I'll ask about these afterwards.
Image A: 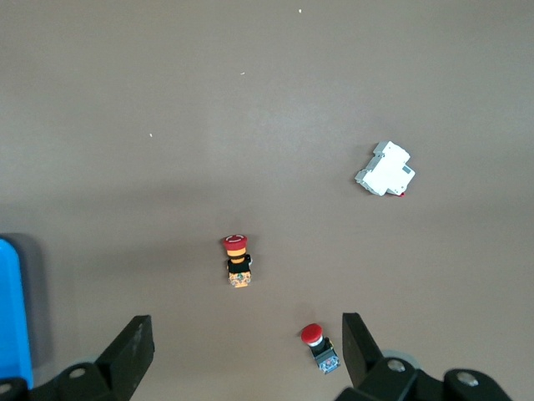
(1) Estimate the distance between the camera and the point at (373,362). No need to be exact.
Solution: 11 centimetres
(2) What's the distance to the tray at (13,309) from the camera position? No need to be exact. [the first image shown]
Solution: 47 centimetres
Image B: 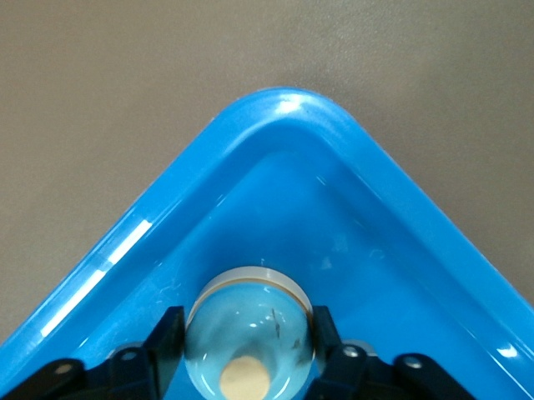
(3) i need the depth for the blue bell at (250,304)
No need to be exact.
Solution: 13 centimetres
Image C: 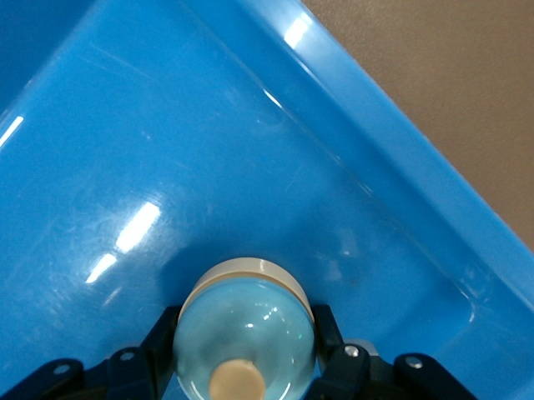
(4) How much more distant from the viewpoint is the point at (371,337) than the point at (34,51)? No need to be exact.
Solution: 3 centimetres
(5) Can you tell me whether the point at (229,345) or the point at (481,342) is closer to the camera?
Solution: the point at (229,345)
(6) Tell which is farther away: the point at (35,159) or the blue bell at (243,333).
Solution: the point at (35,159)
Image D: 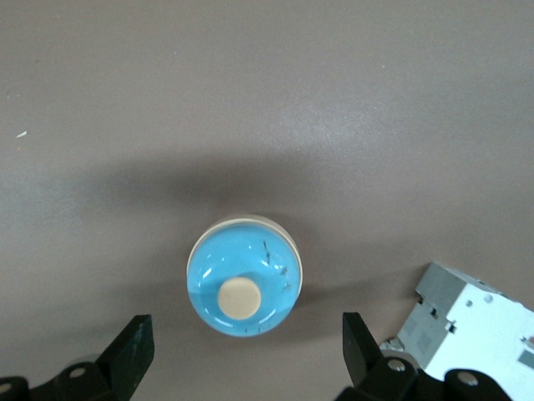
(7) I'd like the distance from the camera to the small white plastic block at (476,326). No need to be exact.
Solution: 16 centimetres
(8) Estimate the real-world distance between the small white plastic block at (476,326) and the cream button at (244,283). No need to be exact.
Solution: 11 centimetres
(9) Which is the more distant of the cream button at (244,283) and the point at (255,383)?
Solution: the point at (255,383)
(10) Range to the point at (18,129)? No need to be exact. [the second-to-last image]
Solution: 14 centimetres
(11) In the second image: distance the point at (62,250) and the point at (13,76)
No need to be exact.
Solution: 9 centimetres
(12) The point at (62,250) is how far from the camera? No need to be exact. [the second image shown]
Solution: 17 centimetres
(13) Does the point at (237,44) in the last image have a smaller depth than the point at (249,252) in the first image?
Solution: yep
